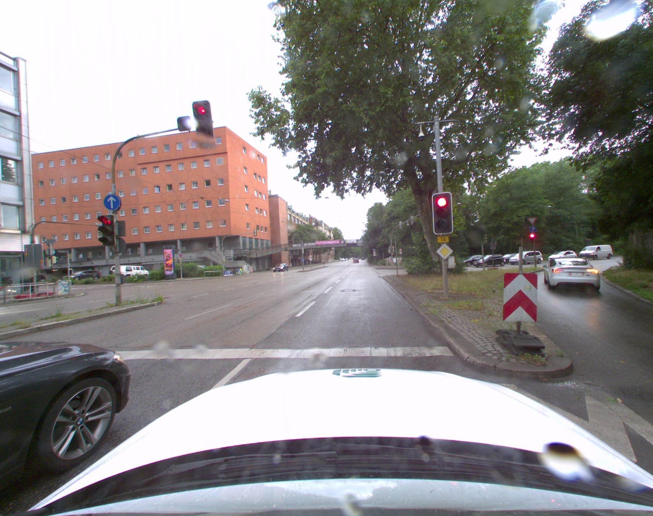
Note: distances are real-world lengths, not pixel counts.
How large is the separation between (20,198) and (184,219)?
3542cm

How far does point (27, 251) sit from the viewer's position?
68.4ft

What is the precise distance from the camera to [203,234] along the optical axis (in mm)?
59566

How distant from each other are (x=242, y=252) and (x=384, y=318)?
57.3 m

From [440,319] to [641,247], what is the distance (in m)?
19.9

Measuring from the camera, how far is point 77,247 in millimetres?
67352

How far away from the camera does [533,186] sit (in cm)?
5647

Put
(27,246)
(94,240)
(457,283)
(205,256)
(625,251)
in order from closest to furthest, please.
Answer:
(457,283)
(625,251)
(27,246)
(205,256)
(94,240)

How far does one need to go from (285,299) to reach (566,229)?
64.0m

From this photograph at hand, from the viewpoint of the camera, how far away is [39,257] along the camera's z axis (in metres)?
20.8

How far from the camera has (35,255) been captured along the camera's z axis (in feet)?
67.9

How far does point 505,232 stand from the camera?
54644mm

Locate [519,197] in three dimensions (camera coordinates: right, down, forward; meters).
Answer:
(35.88, -10.97, 51.92)

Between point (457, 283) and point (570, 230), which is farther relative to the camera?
point (570, 230)

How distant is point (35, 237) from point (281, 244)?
4790 centimetres

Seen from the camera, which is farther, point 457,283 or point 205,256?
point 205,256

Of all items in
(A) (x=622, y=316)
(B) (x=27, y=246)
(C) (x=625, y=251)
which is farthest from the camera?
(B) (x=27, y=246)

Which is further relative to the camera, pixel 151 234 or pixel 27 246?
pixel 151 234

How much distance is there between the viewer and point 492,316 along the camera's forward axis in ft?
20.7

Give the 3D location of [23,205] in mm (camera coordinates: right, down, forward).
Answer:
(-23648, -4096, 25604)

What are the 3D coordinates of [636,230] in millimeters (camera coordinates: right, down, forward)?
(19550, -1694, 16964)

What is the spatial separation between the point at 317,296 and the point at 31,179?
27804 millimetres

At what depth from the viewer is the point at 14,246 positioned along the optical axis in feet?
80.6
